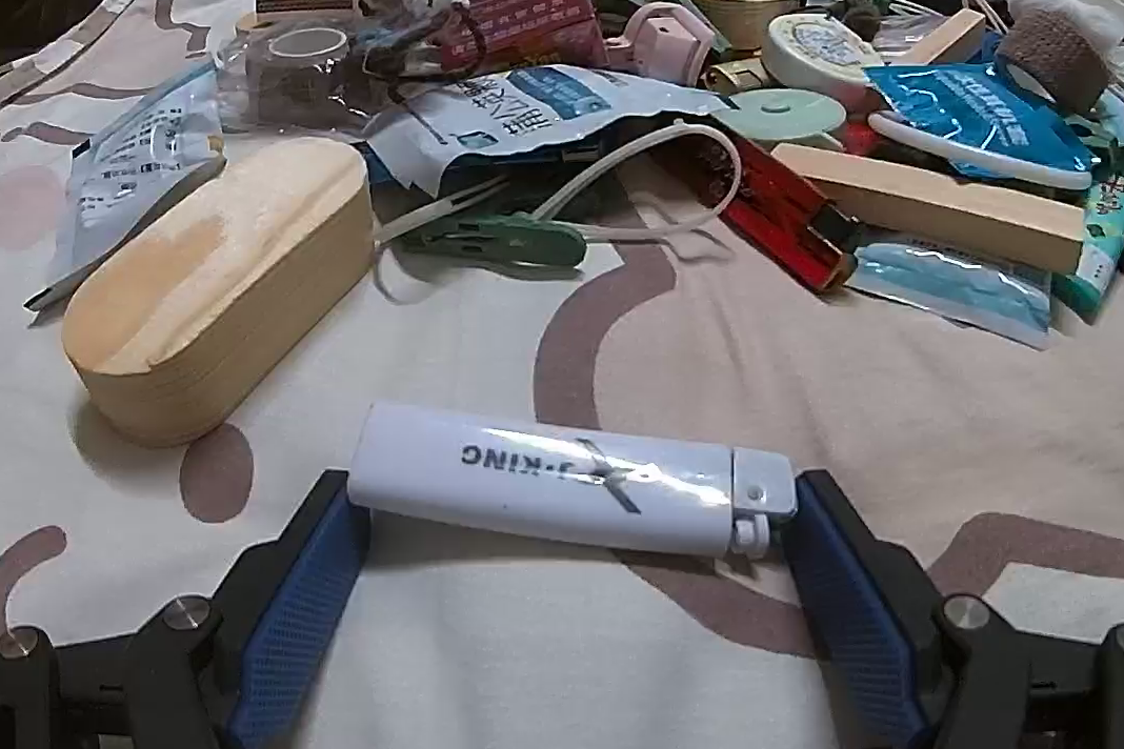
A grasp on the white lighter at (x=440, y=466) requires a jaw opening of about 0.7 inches.
In the comparison between the white lighter at (x=440, y=466) and the wooden block at (x=984, y=220), the closer to the camera is the white lighter.
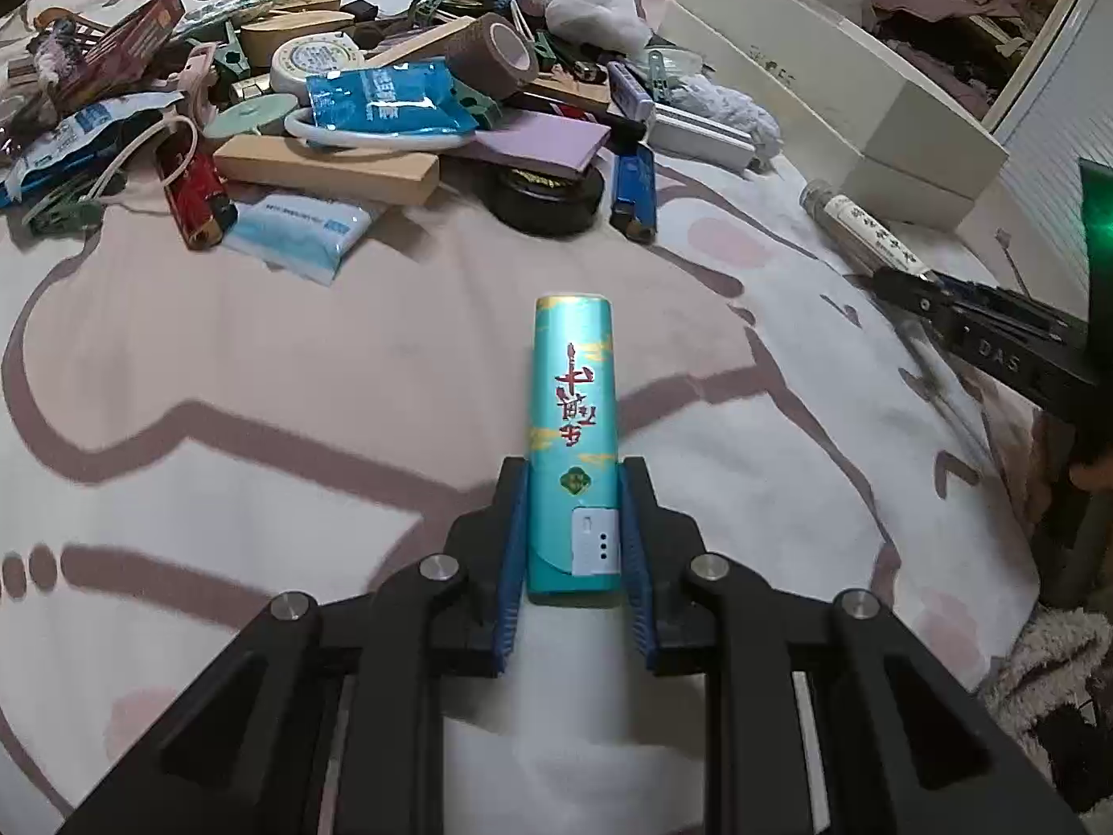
A grasp on the teal lighter at (x=572, y=382) requires a jaw opening of about 0.8 inches.
In the comparison between the wood block at (x=403, y=179) and the teal lighter at (x=572, y=382), the closer to the camera is the teal lighter.
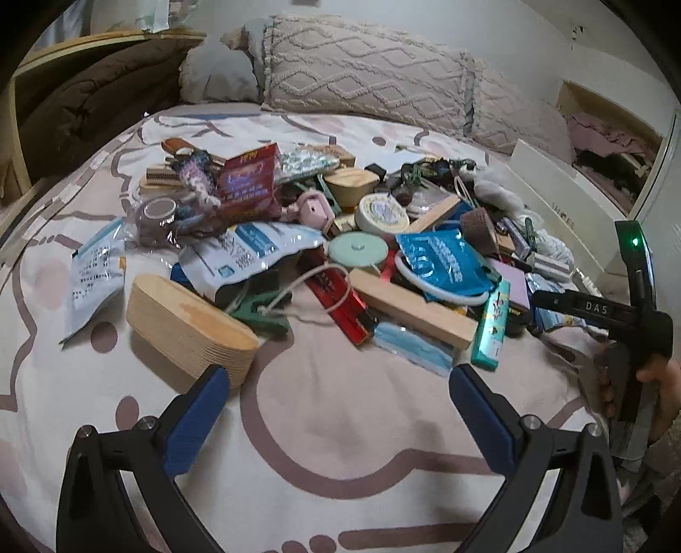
A grasp on the wood block at (x=433, y=319) requires a jaw opening of about 0.8 inches.
In the comparison between the blue pouch at (x=441, y=258) and the wood block at (x=433, y=319), the closer to the camera is the wood block.
